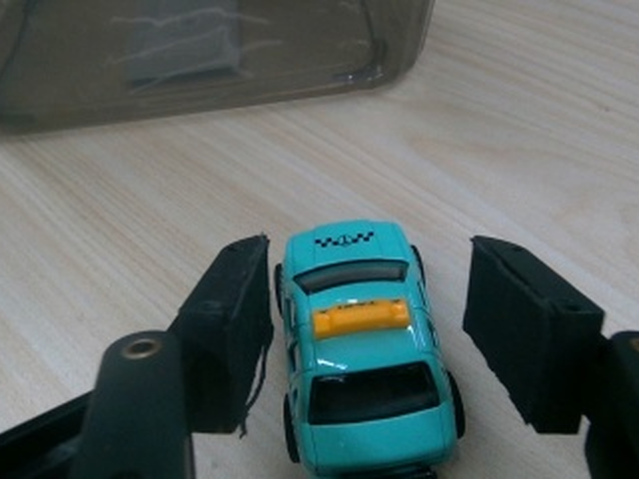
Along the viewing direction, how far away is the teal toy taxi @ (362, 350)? The depth is 8.9 cm.
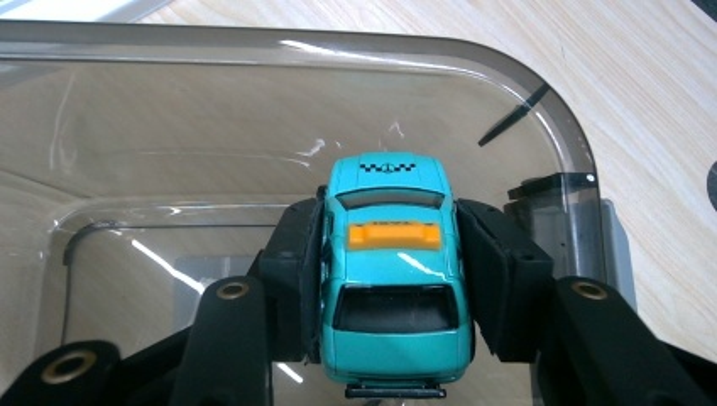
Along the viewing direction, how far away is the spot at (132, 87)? The depth is 21.2 cm.
